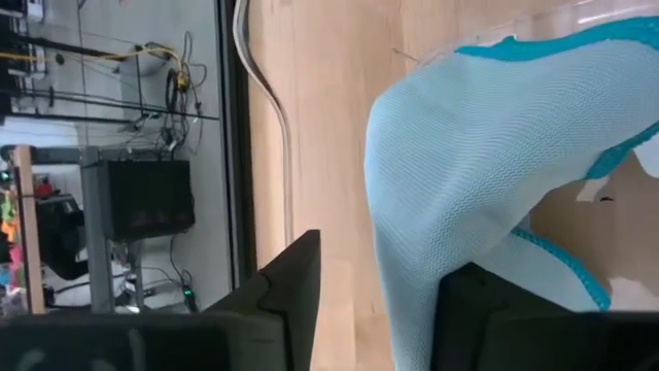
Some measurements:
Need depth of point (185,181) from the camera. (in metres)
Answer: 2.21 meters
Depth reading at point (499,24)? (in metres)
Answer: 0.15 meters
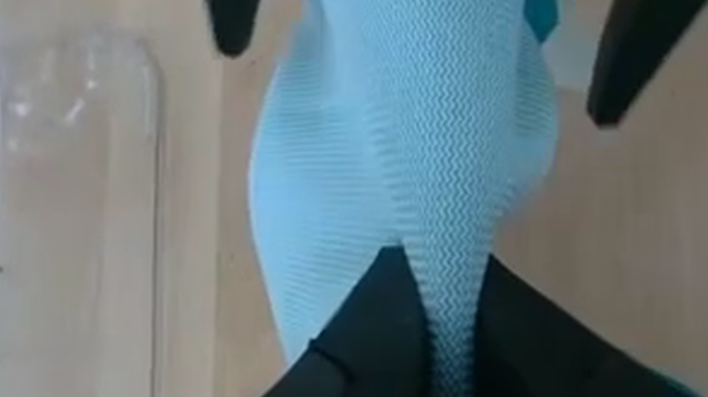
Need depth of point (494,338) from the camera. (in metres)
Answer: 0.08 meters
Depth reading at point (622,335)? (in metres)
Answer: 0.21 meters
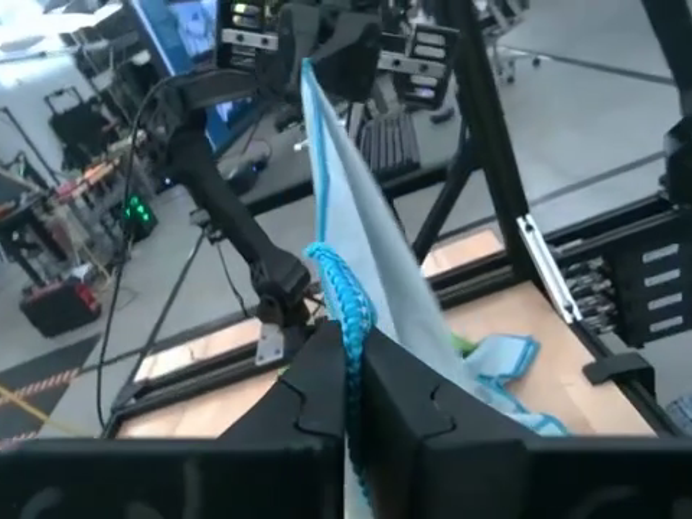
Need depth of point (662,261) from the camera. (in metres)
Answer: 0.69 meters
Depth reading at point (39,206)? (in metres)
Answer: 4.12 meters
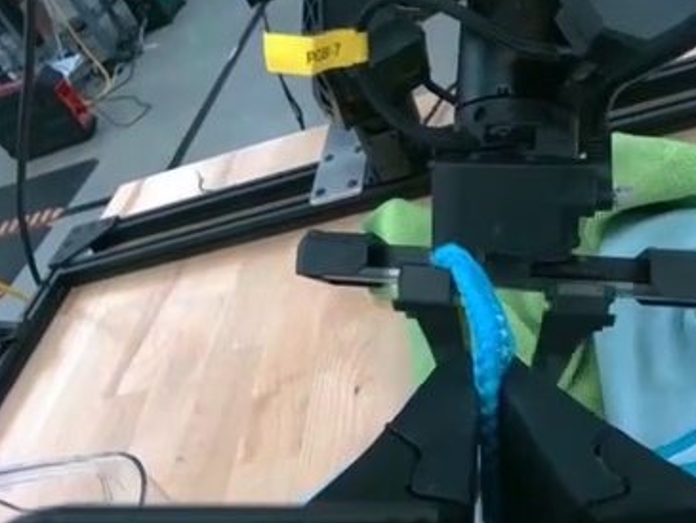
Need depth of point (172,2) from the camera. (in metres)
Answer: 4.90 meters
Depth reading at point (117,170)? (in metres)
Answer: 3.17 meters
